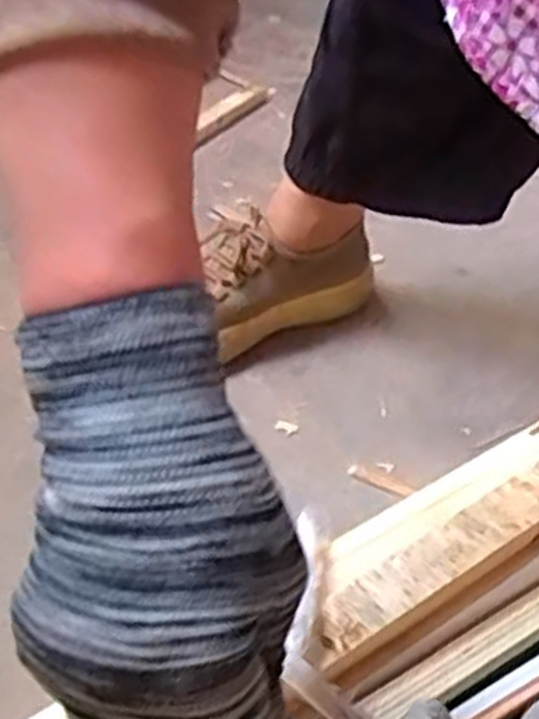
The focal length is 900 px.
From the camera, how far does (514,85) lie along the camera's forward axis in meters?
0.485

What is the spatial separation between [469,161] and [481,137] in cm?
1.9

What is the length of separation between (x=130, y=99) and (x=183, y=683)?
0.163m

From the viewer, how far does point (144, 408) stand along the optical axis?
0.819 ft

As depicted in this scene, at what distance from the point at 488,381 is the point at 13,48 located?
22.84 inches

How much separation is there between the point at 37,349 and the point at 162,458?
51 mm

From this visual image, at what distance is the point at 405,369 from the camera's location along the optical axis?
2.561ft

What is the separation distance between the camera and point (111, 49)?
26.4 cm

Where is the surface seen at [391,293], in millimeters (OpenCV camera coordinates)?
(111, -58, 859)

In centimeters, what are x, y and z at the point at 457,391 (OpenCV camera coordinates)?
(15.3, 2.8, 76.3)

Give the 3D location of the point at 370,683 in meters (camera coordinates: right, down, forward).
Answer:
(0.047, 0.149, 0.407)

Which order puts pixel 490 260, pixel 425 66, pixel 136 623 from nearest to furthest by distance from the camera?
pixel 136 623 → pixel 425 66 → pixel 490 260

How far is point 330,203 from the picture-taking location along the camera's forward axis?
0.749 metres

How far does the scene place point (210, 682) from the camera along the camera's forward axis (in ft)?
0.758

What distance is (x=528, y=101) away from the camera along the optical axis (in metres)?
0.486

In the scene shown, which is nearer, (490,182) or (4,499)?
(4,499)

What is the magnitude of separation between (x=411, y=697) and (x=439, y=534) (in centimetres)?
8.3

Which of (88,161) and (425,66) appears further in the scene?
(425,66)

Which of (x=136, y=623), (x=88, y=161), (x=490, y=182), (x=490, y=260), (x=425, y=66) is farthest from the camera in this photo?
(x=490, y=260)

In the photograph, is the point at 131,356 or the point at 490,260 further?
the point at 490,260

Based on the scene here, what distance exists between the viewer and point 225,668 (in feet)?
0.767

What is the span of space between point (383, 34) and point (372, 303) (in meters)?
0.268

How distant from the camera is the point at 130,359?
25.1cm
